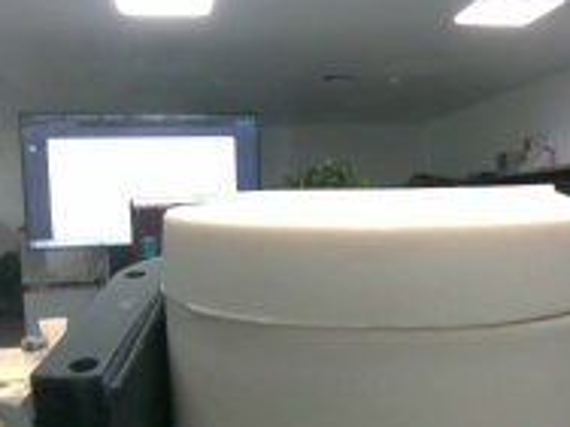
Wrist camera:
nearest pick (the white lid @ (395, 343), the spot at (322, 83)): The white lid @ (395, 343).
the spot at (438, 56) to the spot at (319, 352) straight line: 515 cm.
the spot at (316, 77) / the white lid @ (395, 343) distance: 542 cm.
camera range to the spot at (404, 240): 6 cm.
